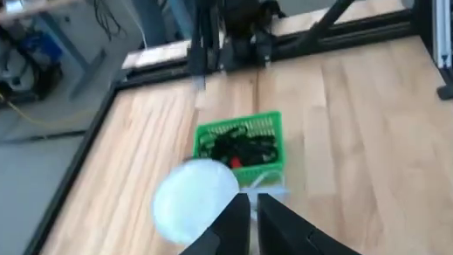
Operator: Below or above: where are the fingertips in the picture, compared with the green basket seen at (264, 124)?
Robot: below
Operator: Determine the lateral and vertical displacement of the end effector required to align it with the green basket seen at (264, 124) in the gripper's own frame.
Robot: right 51 mm, then down 57 mm
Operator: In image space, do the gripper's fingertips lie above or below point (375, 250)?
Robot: above
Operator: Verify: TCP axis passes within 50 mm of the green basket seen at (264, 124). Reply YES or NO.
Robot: NO
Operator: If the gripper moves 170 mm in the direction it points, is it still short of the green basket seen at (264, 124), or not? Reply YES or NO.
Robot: YES
